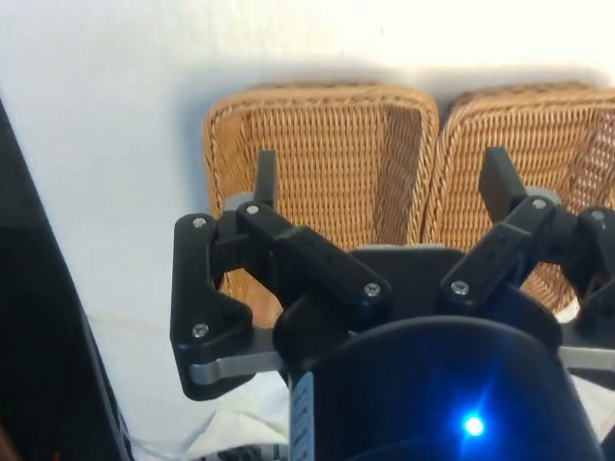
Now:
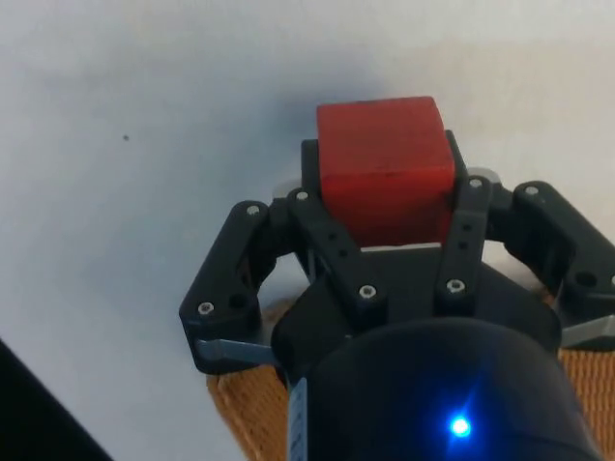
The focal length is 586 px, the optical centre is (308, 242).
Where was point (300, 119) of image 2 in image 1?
out of view
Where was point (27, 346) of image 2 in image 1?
[26, 108]
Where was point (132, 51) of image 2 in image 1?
out of view
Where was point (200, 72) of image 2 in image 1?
out of view
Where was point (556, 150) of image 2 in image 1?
out of view
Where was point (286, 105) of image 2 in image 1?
out of view
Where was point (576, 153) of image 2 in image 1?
out of view
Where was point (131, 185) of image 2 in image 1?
out of view
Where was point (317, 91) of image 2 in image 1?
out of view
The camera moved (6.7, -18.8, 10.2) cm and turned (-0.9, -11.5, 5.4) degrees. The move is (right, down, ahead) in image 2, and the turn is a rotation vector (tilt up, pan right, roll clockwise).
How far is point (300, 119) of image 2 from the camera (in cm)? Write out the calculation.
Match in image 1: out of view, so can't triangulate
Estimated depth ≈ 31.0 cm
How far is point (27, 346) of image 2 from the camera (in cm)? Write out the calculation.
Match in image 1: (26, 108)
Lens distortion: small
With the camera's turn undone = (26, 108) rotated by (0.9, 11.5, -5.4) degrees = (148, 128)
Disparity in y = 128 - 346 = -218 px
Pixels from centre = 128 - 242 = -114 px
Depth = (focal length × move down - pixels from centre × move ahead) / disparity = (586 × (-18.8) - (-114) × 10.2) / (-218) = (-11016.8 - (-1162.8)) / (-218) = -9854 / (-218) = 45.2 cm
